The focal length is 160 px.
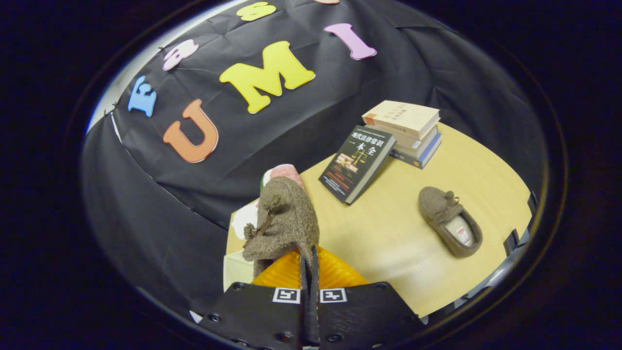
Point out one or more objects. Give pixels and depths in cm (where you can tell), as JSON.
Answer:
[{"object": "brown fuzzy shoe", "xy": [284, 218]}, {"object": "dark book", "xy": [356, 163], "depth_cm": 48.0}, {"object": "wooden table", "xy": [388, 243], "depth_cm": 32.2}]

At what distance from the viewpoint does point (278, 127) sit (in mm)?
671

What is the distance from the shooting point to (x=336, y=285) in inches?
2.89

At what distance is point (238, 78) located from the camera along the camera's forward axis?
1.593ft

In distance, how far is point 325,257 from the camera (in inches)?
4.42

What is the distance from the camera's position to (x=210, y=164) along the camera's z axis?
27.19 inches

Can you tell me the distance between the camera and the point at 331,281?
0.079 metres

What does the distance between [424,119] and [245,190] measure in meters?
0.918

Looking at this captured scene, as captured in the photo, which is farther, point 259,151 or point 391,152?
point 259,151

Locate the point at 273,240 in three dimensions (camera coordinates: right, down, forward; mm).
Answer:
(-38, 66, 128)

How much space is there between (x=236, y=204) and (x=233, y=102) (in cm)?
67.2

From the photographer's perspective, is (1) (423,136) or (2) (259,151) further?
(2) (259,151)

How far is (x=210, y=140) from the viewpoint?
0.624m

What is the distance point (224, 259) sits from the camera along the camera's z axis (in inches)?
12.24

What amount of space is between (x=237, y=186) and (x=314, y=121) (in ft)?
1.872

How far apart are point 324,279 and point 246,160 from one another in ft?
2.485

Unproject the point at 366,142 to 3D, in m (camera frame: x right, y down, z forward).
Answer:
(0.165, -0.132, 0.482)

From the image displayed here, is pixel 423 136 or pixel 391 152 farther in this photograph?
pixel 391 152
